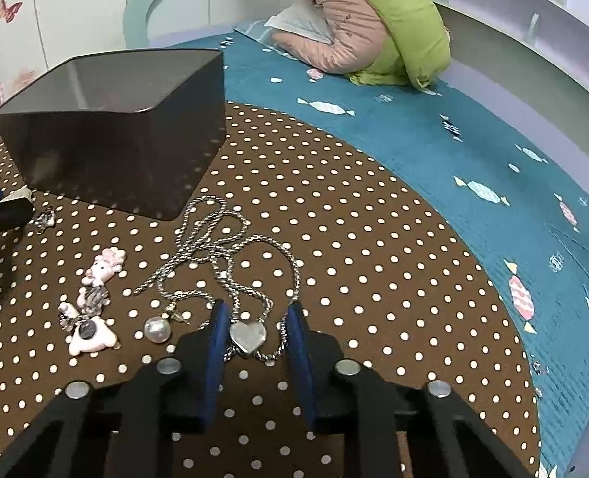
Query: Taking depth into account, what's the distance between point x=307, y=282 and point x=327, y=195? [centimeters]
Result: 6.3
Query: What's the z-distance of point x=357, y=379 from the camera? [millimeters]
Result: 69
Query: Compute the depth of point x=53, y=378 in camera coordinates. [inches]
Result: 3.7
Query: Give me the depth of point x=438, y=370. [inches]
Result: 4.8
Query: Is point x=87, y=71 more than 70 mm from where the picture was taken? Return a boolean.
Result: true
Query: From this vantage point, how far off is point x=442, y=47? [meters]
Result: 0.894
